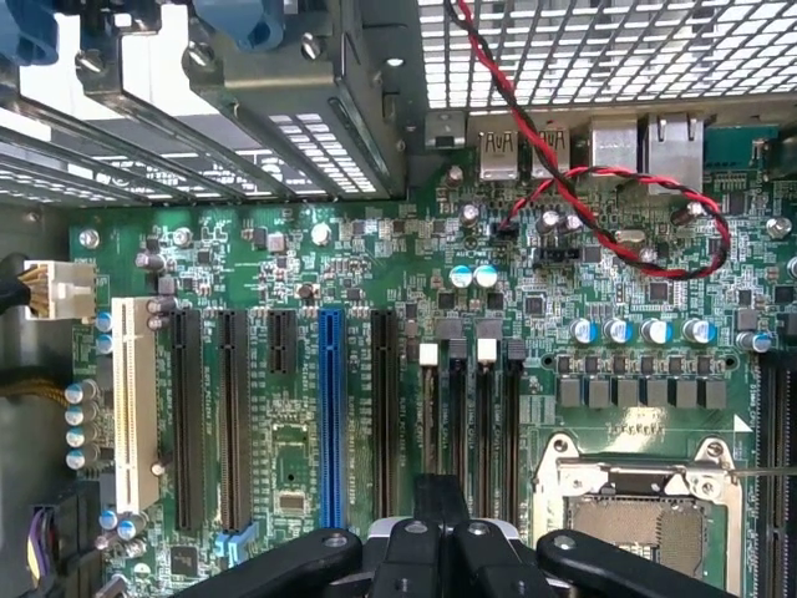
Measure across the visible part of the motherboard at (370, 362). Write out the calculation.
True span ≈ 27.7 cm
Opposite edges: (74, 362), (776, 362)
Apparent span = 776 - 74 = 702 px
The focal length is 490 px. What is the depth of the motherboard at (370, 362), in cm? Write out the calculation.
Depth = focal length * true span / apparent span = 490 * 27.7 / 702 = 19.3 cm
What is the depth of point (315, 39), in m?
0.083
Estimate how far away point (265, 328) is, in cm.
20.1
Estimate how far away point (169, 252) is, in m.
0.204
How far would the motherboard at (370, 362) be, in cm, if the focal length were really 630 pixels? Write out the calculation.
Depth = focal length * true span / apparent span = 630 * 27.7 / 702 = 24.9 cm
